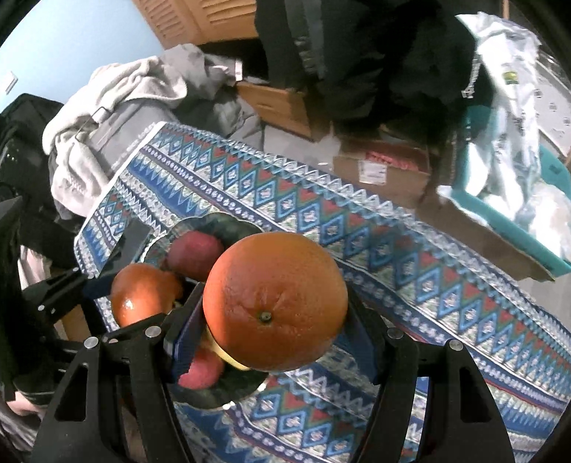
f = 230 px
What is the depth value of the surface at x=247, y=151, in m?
Around 0.34m.

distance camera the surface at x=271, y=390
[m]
Around 0.19m.

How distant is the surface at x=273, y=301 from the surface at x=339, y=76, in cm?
Around 40cm.

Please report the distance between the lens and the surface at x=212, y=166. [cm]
Depth: 36cm.

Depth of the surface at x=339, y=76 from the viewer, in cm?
I'd say 33cm.

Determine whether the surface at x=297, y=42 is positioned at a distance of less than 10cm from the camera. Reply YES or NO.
NO

